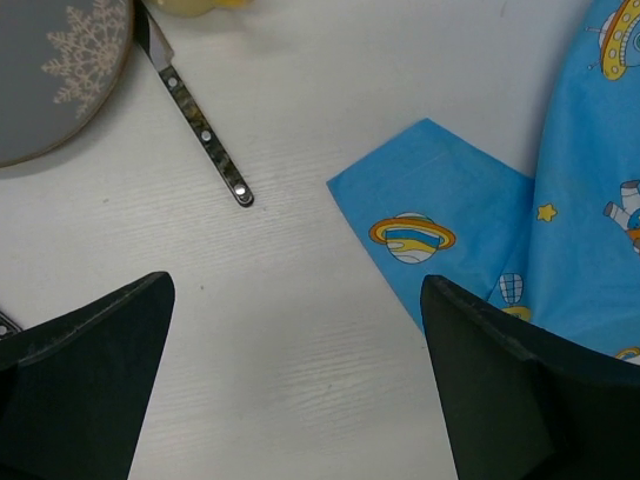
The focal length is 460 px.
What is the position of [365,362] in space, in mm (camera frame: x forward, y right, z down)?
(332, 32, 88)

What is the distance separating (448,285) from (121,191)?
0.267 m

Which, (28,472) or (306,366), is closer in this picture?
(28,472)

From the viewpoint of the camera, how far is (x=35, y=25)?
1.041 ft

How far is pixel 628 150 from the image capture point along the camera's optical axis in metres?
0.301

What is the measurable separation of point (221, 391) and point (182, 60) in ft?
0.787

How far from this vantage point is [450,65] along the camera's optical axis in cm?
34.4

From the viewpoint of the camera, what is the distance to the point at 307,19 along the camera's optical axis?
339 mm

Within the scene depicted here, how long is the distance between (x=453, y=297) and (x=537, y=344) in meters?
0.034

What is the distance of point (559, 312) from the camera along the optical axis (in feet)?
0.958

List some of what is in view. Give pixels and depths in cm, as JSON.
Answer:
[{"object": "knife", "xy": [195, 118], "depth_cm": 32.4}]

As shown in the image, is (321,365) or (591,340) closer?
(591,340)

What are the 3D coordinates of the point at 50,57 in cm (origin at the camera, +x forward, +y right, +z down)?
(31.6, -19.1, -12.9)

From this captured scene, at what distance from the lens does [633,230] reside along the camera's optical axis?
29.6 centimetres

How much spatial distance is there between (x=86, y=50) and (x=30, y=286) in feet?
0.560

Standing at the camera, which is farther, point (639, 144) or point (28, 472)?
point (639, 144)

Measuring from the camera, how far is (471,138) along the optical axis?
343 mm

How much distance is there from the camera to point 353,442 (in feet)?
1.078
